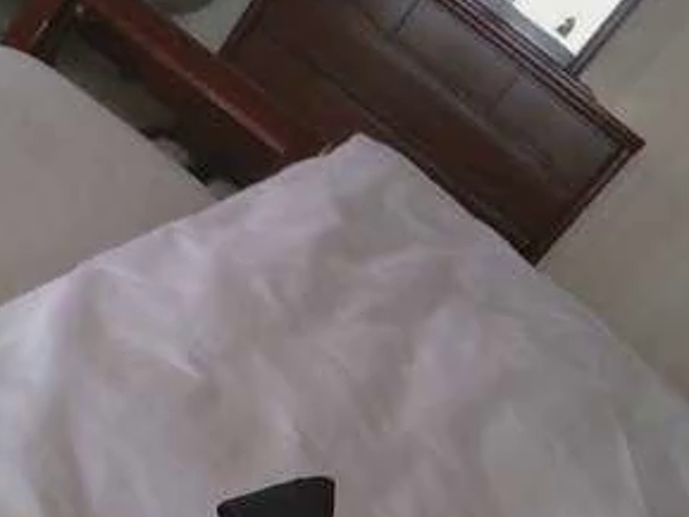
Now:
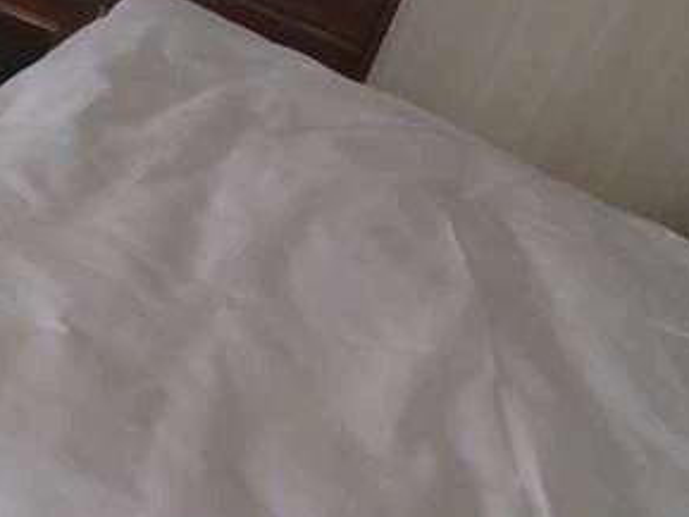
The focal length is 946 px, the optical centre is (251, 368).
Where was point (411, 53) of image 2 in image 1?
[576, 260]
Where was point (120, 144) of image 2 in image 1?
[345, 276]
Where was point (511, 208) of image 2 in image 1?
[675, 442]
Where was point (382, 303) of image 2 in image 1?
[561, 500]
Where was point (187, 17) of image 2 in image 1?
[407, 175]
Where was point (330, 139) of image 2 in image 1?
[523, 326]
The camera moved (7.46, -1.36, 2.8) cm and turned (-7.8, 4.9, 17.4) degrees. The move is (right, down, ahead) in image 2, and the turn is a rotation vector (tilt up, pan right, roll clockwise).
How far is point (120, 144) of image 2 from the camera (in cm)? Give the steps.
In image 1: (345, 276)
Lens distortion: small
With the camera's turn undone = (345, 276) rotated by (7.8, -4.9, -17.4) degrees = (214, 134)
Disparity in x = 214 - 120 = 94 px
Pixels from centre = 214 - 251 = -37 px
Depth = (focal length · move right - pixels from centre · move ahead) / disparity = (946 · 7.46 - (-37) · 2.8) / 94 = (7057.16 - (-103.6)) / 94 = 7160.76 / 94 = 76.2 cm
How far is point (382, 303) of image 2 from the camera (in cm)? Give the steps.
In image 1: (561, 500)
Lens distortion: small
With the camera's turn undone = (561, 500) rotated by (7.8, -4.9, -17.4) degrees = (479, 287)
Disparity in x = 479 - 382 = 97 px
Pixels from centre = 479 - 251 = 228 px
Depth = (focal length · move right - pixels from centre · move ahead) / disparity = (946 · 7.46 - 228 · 2.8) / 97 = (7057.16 - 638.4) / 97 = 6418.76 / 97 = 66.2 cm
